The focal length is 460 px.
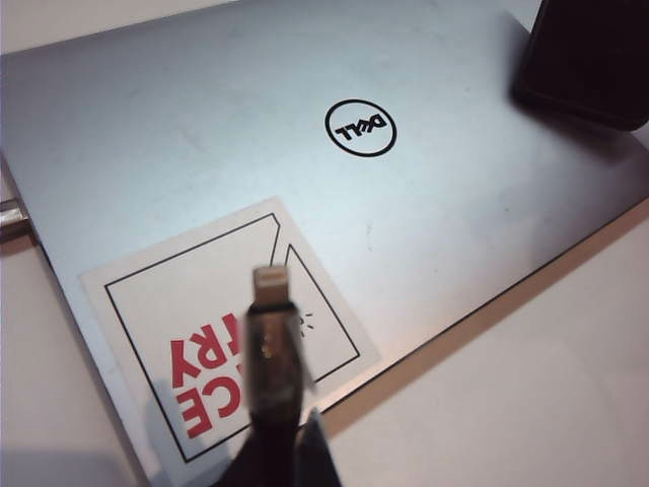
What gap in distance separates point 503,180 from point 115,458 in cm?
22.6

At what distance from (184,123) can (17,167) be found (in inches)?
2.97

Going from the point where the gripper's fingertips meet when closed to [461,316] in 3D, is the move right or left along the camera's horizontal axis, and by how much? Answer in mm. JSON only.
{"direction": "right", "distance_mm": 68}

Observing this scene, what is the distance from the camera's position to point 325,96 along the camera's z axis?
0.259m

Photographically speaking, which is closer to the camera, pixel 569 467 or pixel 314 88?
pixel 569 467

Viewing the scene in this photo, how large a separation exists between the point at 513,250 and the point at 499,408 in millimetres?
77

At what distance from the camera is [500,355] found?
8.74 inches

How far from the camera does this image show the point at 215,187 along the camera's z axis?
21.8 centimetres

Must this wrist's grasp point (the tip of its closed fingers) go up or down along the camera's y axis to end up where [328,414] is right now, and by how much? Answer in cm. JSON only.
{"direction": "down", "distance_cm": 3.4}

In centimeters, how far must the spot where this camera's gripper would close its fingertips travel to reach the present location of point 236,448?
8.6

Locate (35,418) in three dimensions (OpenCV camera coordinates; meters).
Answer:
(-0.114, 0.067, 0.177)

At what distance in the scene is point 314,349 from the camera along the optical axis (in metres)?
0.190

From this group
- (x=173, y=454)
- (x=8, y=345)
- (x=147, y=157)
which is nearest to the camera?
(x=173, y=454)

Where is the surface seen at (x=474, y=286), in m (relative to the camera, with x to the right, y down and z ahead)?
(0.067, 0.020, 0.219)

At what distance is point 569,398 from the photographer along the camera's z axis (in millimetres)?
219

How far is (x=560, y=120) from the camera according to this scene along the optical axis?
286 mm

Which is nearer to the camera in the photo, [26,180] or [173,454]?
[173,454]

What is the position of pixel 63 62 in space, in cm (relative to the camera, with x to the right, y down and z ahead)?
(-13.8, -9.3, 23.6)

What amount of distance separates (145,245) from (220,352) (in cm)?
5.8

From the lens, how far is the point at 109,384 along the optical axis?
0.171 meters

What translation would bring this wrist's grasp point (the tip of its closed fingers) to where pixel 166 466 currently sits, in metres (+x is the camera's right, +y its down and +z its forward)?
(-0.049, 0.039, 0.067)

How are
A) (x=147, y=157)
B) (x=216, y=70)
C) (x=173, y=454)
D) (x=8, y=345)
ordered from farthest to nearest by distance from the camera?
(x=216, y=70) > (x=147, y=157) > (x=8, y=345) > (x=173, y=454)

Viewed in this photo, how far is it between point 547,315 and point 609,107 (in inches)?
5.43

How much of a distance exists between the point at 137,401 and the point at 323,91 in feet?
0.601

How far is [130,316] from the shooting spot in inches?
7.21

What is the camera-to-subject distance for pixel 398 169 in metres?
0.244

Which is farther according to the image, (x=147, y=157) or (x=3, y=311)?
(x=147, y=157)
